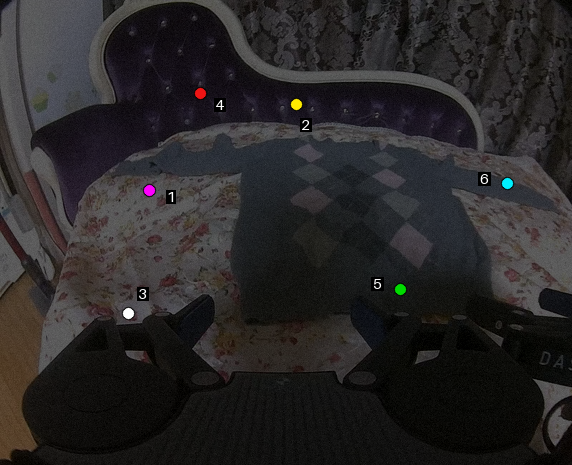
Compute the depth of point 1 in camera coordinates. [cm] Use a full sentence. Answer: From the lens, point 1 is about 45.8 centimetres away.
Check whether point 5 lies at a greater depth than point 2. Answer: No.
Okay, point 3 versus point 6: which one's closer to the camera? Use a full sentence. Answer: Depth-wise, of point 3 and point 6, the nearer is point 3.
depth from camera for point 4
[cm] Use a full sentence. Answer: The camera depth at point 4 is 69.8 centimetres.
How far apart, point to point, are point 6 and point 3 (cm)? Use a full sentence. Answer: The straight-line distance between point 6 and point 3 is 77.6 centimetres.
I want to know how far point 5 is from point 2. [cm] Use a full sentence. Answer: The actual distance between point 5 and point 2 is close to 65.8 centimetres.
